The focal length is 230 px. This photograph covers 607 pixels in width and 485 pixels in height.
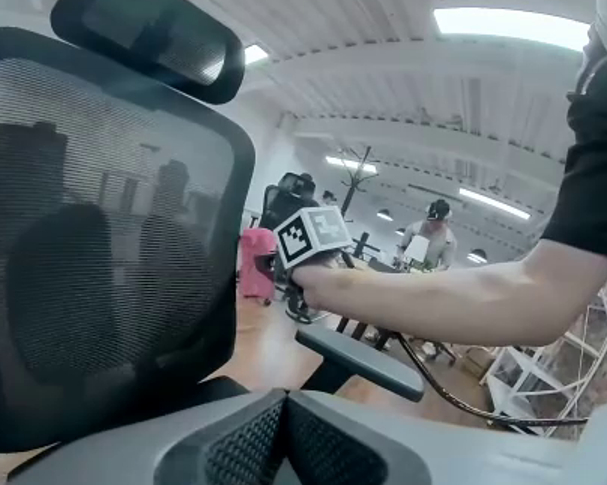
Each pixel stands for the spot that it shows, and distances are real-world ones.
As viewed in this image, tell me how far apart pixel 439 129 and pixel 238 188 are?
352.9 cm

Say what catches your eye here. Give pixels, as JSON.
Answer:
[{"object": "headrest", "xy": [152, 27]}]

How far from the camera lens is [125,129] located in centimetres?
25.4

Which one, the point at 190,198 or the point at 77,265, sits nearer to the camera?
the point at 77,265

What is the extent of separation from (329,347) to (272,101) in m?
4.645

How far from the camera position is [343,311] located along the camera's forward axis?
0.286 metres

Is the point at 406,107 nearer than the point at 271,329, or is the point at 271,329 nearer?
the point at 271,329

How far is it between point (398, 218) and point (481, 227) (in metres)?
1.637

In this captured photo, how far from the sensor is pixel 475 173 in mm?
3456

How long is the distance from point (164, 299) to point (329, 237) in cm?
25.6

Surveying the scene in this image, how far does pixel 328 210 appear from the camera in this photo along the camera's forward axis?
1.072 feet

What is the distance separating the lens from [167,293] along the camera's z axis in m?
0.298

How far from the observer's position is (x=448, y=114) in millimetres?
2575

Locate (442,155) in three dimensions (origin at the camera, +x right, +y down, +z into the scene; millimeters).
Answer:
(1943, -1273, 2965)

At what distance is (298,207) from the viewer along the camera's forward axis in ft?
6.273

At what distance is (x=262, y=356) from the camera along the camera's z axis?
1.262 m

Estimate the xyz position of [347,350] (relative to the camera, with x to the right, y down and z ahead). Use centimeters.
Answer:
(7.6, 17.7, 34.6)
